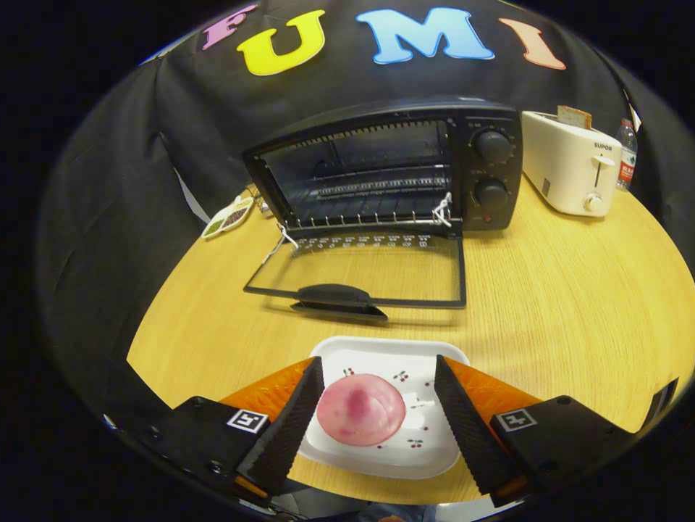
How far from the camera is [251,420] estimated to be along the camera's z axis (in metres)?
0.066

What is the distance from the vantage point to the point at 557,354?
0.462ft

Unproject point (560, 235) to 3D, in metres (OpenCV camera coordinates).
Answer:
(0.285, -0.044, 0.224)

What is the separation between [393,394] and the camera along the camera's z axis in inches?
6.16

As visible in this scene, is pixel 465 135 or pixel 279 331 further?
pixel 279 331

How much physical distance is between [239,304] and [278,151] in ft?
0.879

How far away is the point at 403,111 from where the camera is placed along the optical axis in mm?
185

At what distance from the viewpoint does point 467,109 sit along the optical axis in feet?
0.529

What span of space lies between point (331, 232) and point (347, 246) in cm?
3.4

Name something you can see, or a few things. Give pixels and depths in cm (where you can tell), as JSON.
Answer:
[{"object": "round pink bun", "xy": [360, 409], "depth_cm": 15.2}, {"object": "small water bottle", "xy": [627, 154]}, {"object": "small oval dish", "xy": [226, 217], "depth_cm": 62.3}, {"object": "black toaster oven", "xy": [384, 167]}, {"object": "white square plate", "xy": [388, 355], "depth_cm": 21.4}, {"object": "pale wooden table", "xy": [565, 304], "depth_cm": 16.8}]

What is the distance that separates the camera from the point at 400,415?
143mm

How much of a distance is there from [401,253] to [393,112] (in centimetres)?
19.5

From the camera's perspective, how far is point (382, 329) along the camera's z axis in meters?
0.240

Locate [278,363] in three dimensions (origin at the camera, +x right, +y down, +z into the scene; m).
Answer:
(-0.088, 0.139, 0.254)

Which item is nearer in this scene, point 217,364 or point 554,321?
point 554,321

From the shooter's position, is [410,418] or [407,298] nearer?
[410,418]

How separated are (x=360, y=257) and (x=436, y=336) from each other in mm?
157

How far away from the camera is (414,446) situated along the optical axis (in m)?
0.135
